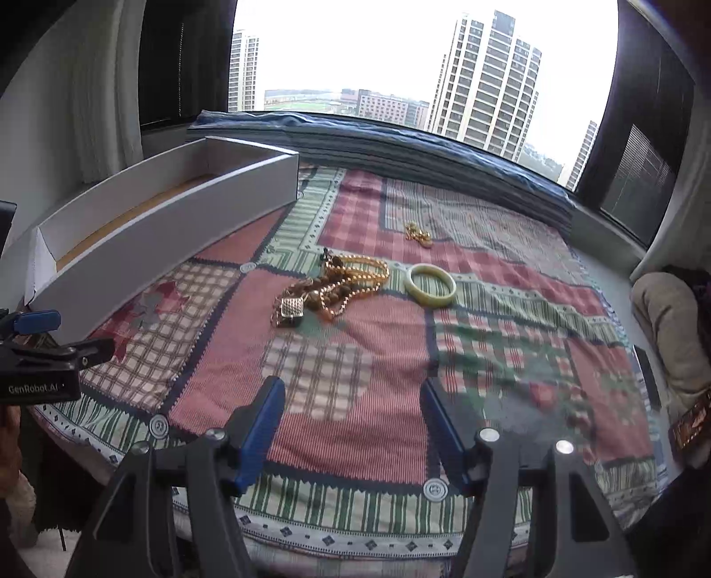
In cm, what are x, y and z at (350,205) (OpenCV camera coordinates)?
(-0.2, -20.2, 51.7)

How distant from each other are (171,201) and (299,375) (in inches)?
10.72

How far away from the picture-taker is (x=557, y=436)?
0.22 meters

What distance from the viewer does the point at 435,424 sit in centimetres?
9.3

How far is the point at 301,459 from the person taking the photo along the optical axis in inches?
7.74

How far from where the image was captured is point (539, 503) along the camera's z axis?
0.164ft

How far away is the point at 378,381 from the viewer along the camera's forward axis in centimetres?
26.3

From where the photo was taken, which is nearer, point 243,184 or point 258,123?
point 243,184

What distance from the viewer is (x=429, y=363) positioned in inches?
10.99

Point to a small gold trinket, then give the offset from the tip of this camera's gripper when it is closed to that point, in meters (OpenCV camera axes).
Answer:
(417, 235), offset (0.116, -0.164, 0.334)

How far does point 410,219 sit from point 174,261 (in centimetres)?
42.7

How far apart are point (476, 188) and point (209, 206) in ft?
2.06

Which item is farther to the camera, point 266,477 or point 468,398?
point 468,398

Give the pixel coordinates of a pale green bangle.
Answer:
(430, 284)

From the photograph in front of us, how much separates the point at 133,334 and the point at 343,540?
1.012 feet

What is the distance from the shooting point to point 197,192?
11.97 inches

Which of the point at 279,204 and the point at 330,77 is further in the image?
the point at 330,77

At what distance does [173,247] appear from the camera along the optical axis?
31.6 centimetres

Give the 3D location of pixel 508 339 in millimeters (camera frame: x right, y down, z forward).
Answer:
(212, 43, 325)
